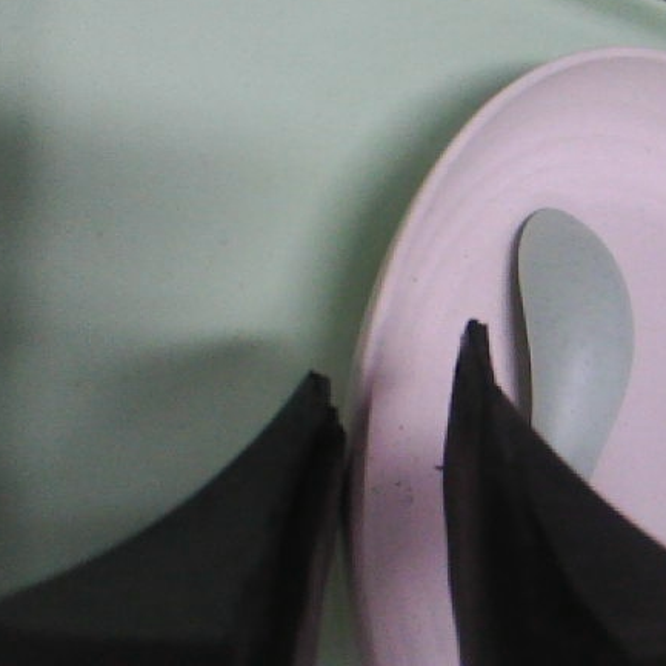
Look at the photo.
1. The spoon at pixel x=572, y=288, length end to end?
0.064 m
